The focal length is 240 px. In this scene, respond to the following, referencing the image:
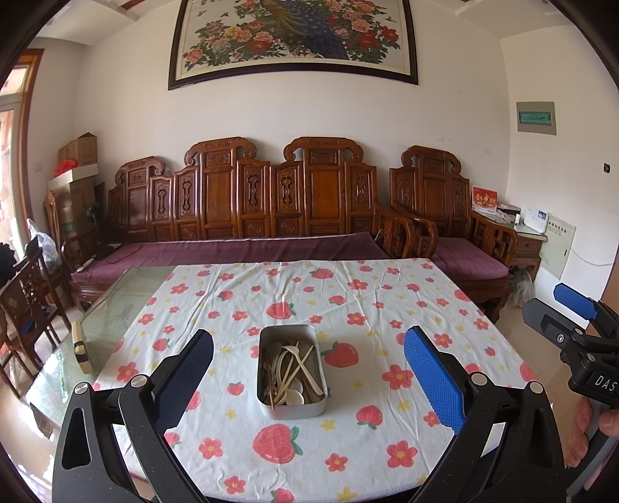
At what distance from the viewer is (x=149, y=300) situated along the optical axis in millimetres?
669

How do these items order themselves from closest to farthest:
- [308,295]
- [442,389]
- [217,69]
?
[442,389], [308,295], [217,69]

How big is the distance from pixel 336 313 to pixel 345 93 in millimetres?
1430

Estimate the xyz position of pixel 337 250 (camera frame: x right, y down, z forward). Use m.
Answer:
(0.158, -0.070, 1.301)

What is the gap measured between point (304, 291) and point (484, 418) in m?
0.703

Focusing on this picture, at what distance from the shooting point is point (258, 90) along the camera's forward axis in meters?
1.251

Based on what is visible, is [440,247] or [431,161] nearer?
[440,247]

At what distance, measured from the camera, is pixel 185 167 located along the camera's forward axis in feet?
4.588

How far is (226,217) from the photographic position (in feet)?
4.890

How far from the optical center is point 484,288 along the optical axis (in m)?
1.074

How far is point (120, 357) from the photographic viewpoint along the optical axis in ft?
1.416

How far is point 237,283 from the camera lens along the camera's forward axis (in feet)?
2.563

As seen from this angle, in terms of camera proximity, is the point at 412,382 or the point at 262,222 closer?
the point at 412,382

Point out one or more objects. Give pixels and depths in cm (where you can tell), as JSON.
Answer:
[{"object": "small wooden block", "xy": [82, 348]}, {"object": "glass strip", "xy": [116, 306]}, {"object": "carved wooden sofa", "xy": [271, 217], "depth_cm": 149.8}, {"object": "metal tin", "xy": [292, 408], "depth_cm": 33.8}]

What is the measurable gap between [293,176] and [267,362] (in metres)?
1.248

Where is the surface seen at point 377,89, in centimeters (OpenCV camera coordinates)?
(46.5, -119.0, 126.4)

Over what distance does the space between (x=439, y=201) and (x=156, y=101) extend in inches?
87.82

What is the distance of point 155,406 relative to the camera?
0.057m
